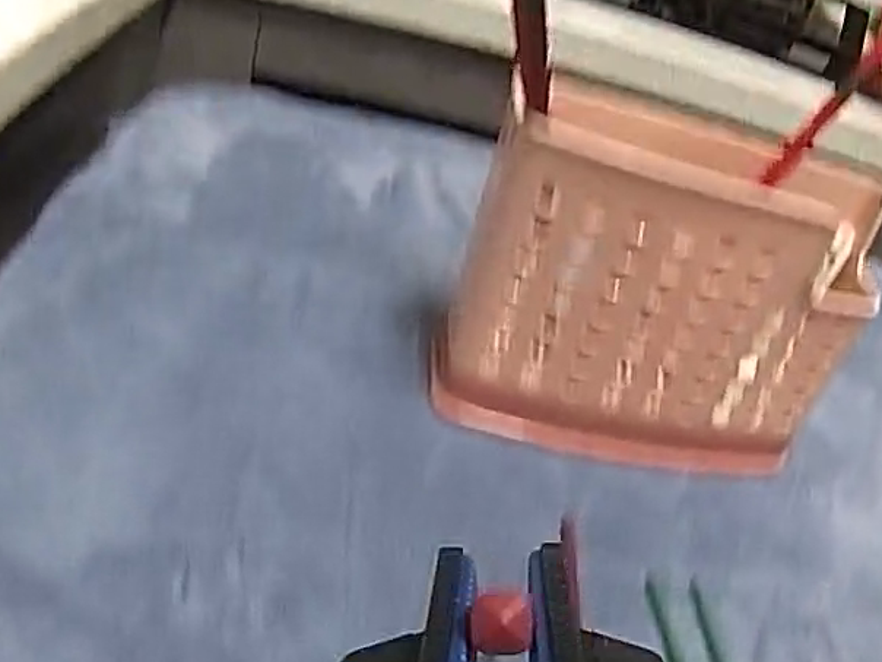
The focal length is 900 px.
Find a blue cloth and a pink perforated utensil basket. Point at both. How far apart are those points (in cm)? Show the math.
Blue cloth: pixel (170, 474), depth ≈ 33.7 cm
Pink perforated utensil basket: pixel (647, 303), depth ≈ 36.7 cm
Difference in the image plane ≈ 20.3 cm
Depth difference = 36.7 - 33.7 = 3.0 cm
Straight-line distance = sqrt(difference in the image plane^2 + depth difference^2) = sqrt(20.3^2 + 3.0^2) = 20.5 cm
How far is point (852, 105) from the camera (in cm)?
84.2
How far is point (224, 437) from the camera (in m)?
0.36
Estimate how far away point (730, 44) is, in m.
0.88
